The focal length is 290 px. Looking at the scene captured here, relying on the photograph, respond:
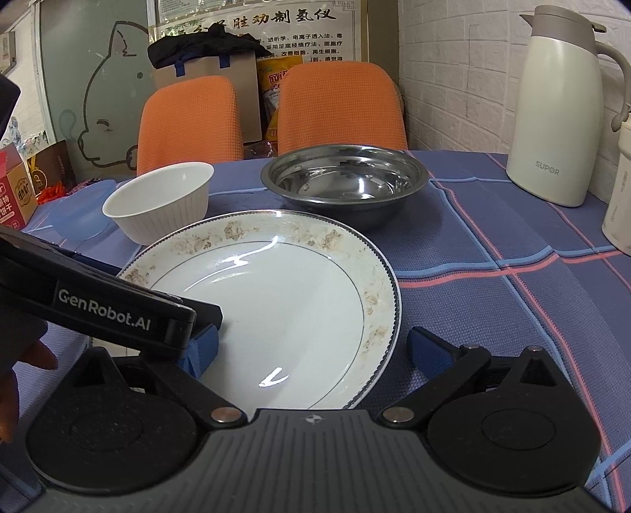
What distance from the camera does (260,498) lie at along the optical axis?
34 millimetres

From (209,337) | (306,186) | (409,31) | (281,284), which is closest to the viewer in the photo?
(209,337)

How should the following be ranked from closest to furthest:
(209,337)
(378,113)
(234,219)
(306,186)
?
(209,337), (234,219), (306,186), (378,113)

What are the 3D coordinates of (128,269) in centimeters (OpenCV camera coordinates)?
(-12.8, 0.8, 17.3)

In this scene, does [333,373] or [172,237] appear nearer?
[333,373]

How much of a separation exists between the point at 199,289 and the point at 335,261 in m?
0.094

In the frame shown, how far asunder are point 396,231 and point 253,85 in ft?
3.235

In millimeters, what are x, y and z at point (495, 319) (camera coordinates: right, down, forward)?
(114, 39, 157)

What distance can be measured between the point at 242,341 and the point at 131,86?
5.076 feet

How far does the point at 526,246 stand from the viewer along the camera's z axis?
213 millimetres

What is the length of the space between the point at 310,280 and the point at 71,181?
181.8cm

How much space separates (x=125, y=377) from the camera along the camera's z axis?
0.239 feet

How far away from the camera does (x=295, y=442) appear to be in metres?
0.048

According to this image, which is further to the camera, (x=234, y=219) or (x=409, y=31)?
(x=409, y=31)

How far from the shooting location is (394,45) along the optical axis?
100.7 cm

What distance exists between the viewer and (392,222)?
9.96 inches

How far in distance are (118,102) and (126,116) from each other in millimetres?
97

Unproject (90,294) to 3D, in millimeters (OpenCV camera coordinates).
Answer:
(-66, 11, 67)

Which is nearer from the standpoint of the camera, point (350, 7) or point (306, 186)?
point (306, 186)

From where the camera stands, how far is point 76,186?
4.184ft

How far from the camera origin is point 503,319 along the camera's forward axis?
0.515 feet

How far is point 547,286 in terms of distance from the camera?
17.2cm

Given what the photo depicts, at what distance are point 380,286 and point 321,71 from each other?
2.665 ft
